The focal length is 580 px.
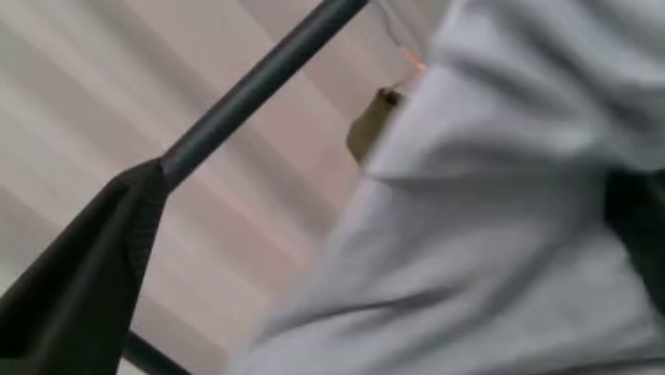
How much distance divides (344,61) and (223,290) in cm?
54.9

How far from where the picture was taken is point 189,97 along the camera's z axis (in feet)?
3.462

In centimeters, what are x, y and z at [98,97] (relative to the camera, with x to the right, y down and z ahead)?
(-40.7, -15.6, 100.7)

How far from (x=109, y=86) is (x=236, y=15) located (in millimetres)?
255

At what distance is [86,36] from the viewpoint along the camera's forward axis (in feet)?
3.167

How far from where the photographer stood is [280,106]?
3.683 feet

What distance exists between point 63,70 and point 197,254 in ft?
1.451

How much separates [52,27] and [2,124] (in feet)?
0.611

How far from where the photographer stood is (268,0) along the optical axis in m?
1.046

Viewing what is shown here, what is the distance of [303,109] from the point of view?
1.158 meters

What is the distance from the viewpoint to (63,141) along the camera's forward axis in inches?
39.92

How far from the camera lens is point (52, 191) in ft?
3.410

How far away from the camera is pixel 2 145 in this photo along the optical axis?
98.7 centimetres

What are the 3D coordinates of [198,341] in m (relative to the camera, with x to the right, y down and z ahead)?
(-0.295, 0.343, 1.270)

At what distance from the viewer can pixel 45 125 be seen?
3.266 feet

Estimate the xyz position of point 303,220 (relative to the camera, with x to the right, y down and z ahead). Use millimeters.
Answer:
(-60, 73, 1240)

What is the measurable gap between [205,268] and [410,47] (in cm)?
62.9
